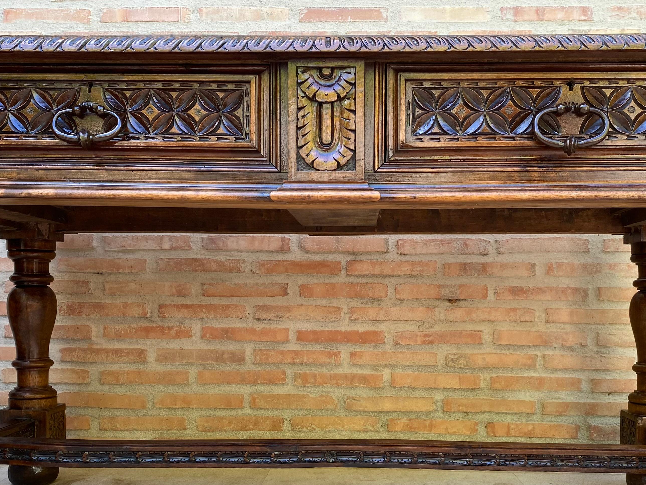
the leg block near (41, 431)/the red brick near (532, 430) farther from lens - the red brick
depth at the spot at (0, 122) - 108.1 centimeters
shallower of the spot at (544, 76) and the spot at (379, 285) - the spot at (544, 76)
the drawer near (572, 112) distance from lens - 105.8 centimeters
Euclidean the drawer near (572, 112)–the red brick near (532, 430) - 94.7 centimeters
